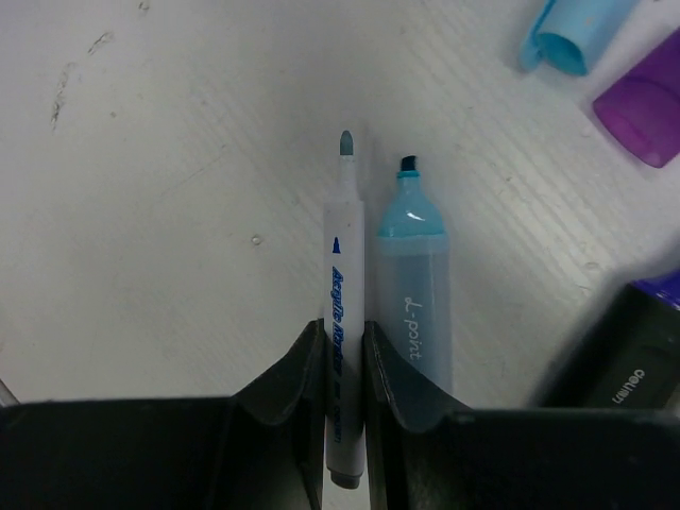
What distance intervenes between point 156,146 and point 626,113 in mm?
155

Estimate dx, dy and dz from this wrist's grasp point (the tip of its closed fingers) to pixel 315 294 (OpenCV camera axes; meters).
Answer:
(-0.011, -0.006, 0.005)

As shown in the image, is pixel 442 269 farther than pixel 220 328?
No

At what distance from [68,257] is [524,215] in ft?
0.59

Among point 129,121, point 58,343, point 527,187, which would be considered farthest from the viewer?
point 58,343

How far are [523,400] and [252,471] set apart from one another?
0.406ft

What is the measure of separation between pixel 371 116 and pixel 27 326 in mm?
178

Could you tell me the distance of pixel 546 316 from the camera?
0.454ft

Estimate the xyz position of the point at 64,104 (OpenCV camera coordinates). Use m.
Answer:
(-0.111, -0.061, 0.162)

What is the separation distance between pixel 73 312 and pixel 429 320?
152mm

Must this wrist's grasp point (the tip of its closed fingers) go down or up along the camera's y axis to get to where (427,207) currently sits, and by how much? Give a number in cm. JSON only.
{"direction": "up", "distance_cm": 3.5}

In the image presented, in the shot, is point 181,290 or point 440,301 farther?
point 181,290

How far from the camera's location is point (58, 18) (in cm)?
15.5

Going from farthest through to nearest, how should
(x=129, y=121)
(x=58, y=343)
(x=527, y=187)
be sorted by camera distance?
1. (x=58, y=343)
2. (x=129, y=121)
3. (x=527, y=187)

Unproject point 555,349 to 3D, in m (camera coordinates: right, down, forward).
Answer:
(0.070, 0.029, 0.140)

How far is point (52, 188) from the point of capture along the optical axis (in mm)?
170

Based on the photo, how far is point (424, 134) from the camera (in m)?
0.14

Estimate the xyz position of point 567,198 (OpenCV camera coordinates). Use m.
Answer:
(0.069, -0.020, 0.131)

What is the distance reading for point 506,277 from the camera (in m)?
0.14

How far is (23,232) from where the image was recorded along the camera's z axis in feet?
0.58

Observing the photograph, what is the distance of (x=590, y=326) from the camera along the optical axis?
136 millimetres

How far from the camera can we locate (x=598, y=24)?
0.10m

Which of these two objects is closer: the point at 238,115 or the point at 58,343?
the point at 238,115

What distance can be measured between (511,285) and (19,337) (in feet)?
0.69

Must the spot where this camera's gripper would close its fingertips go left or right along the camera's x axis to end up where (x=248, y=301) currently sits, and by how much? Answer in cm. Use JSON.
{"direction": "left", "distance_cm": 3.7}

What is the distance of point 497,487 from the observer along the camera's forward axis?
3.0 centimetres

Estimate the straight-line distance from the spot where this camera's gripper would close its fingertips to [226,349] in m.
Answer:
0.05
